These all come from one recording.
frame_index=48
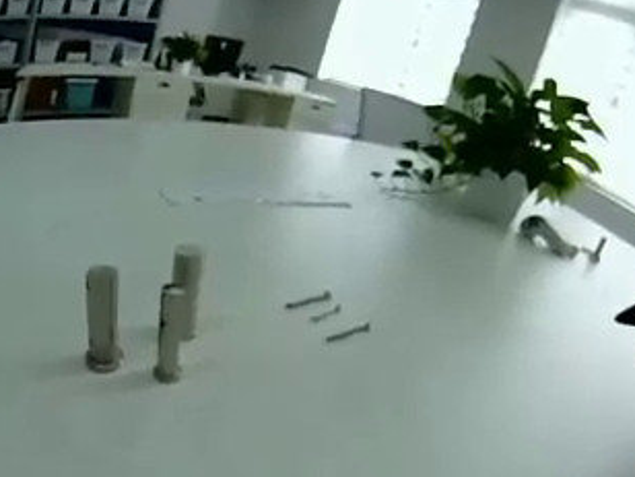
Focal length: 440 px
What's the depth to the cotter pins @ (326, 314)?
14.7 inches
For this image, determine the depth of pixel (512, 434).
11.1 inches
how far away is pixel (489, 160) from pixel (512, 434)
27.6 inches
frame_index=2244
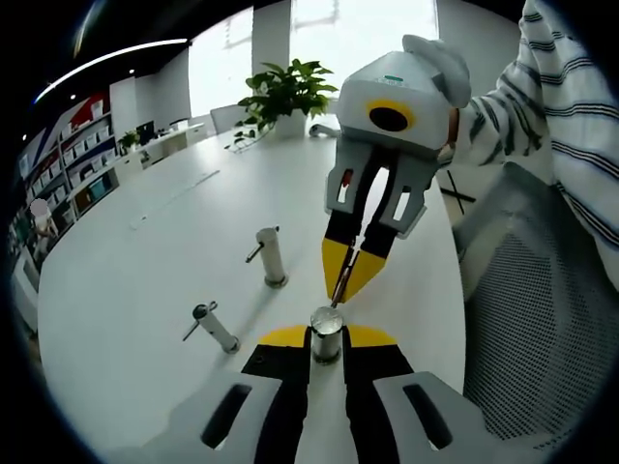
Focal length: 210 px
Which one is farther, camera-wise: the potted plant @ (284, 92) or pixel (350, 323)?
the potted plant @ (284, 92)
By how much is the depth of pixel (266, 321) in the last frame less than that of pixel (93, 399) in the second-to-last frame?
1.6 inches
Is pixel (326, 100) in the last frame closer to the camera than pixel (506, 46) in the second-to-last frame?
yep
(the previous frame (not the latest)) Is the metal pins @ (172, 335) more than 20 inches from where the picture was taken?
nope
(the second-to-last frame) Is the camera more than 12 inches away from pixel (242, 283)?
yep
